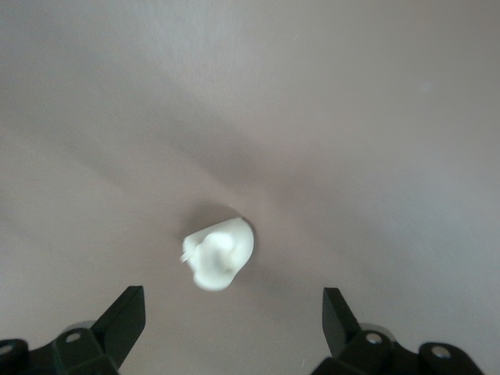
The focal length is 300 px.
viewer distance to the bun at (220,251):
23.2 cm
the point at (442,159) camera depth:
23.3 cm
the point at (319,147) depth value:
23.8 cm
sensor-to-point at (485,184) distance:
23.5 cm
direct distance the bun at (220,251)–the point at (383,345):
14.8 cm
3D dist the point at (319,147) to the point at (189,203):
11.7 cm
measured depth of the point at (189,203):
25.9 cm
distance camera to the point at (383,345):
10.0 cm
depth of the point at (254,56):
22.6 cm
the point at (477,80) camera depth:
21.7 cm
